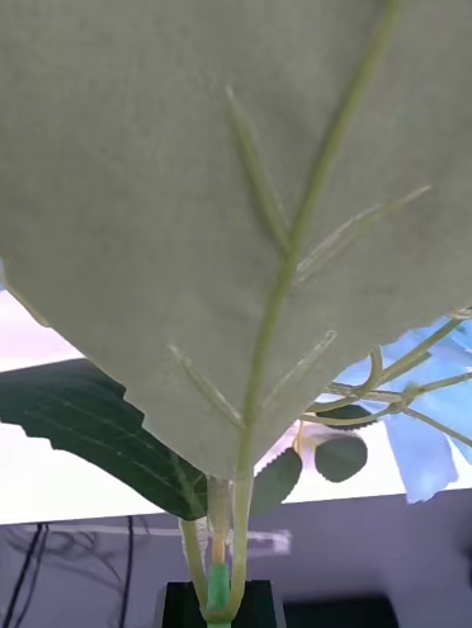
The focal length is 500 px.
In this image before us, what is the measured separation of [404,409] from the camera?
255mm

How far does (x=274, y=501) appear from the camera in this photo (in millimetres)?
255

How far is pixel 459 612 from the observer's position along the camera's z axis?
2052 mm

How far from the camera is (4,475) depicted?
27.4 cm

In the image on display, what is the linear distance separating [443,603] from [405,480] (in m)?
2.14

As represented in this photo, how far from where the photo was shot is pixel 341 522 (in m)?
1.59

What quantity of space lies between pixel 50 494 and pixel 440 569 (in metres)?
1.95

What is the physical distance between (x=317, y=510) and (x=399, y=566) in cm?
51.9

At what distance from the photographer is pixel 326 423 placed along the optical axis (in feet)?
0.86

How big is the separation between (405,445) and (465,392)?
0.156 feet

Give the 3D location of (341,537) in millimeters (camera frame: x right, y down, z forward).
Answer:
(356, 752, 1645)

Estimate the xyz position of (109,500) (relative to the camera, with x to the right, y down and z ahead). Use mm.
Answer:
(-78, 115, 297)

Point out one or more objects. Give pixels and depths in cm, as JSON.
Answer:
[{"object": "blue flower", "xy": [468, 404], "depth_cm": 26.3}]

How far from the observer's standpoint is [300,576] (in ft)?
5.83

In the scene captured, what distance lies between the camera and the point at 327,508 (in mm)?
1540
